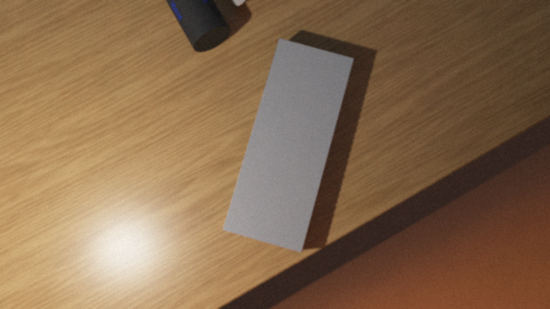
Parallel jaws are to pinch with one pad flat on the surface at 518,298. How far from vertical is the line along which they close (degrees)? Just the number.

90

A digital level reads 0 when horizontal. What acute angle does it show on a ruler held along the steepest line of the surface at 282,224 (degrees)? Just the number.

0

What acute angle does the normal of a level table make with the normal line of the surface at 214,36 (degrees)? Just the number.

90

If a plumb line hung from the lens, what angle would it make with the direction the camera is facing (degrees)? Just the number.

7

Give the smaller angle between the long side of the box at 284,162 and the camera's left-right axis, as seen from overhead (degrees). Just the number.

74

